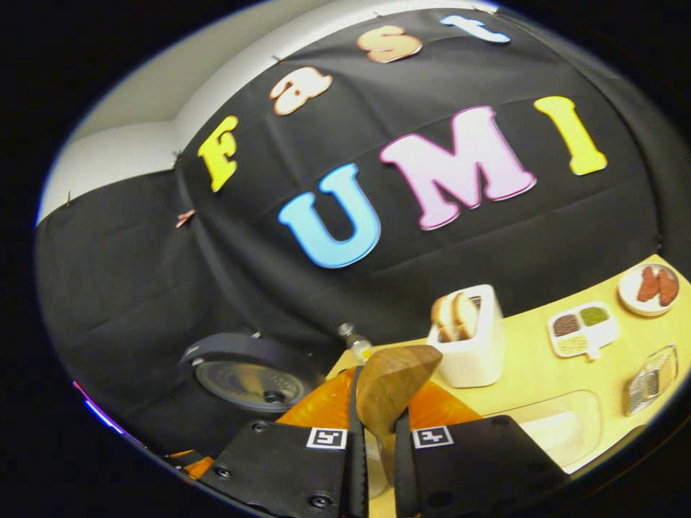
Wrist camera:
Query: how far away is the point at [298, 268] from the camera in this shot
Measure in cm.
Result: 82.9 cm
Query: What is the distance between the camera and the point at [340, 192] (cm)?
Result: 64.8 cm
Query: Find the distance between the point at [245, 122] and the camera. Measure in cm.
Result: 72.2 cm
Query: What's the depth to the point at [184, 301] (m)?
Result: 1.033 m
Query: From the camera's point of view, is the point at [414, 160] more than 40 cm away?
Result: Yes
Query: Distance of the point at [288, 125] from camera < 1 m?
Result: Yes
